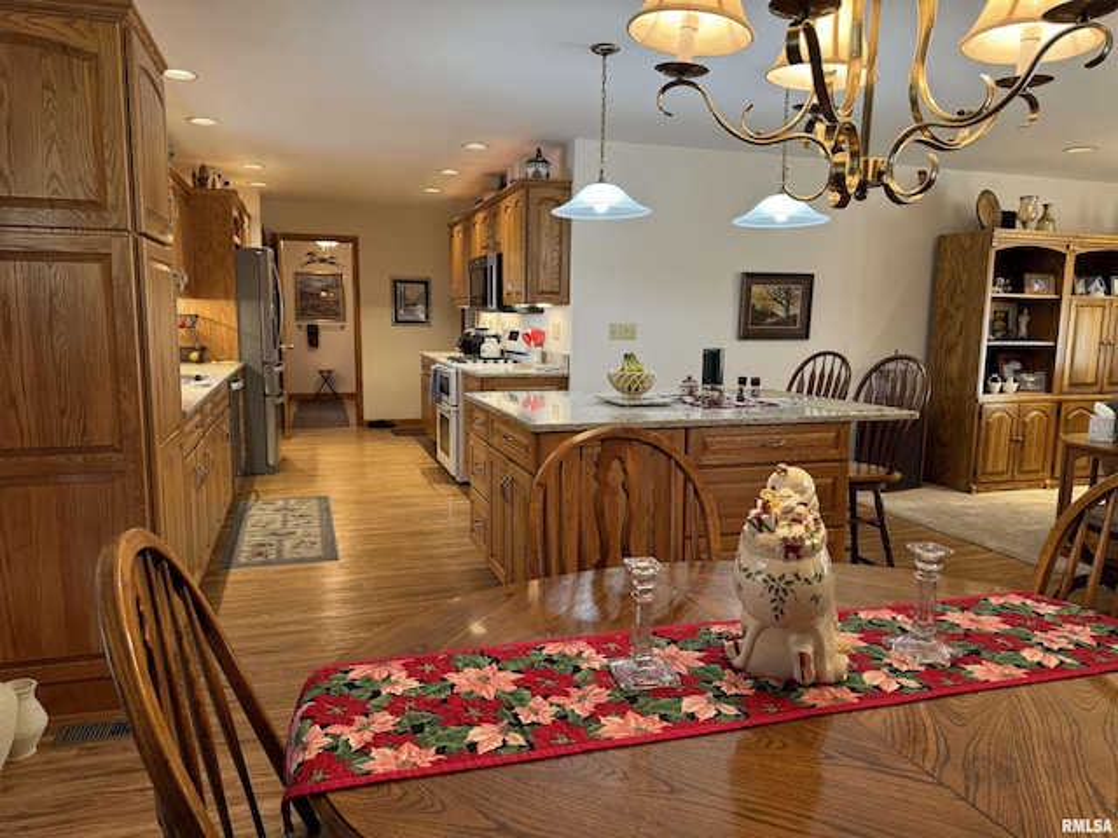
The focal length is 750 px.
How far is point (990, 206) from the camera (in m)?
5.46
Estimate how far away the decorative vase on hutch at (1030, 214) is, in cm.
549.2
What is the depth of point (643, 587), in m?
1.05
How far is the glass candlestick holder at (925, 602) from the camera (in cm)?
113.5
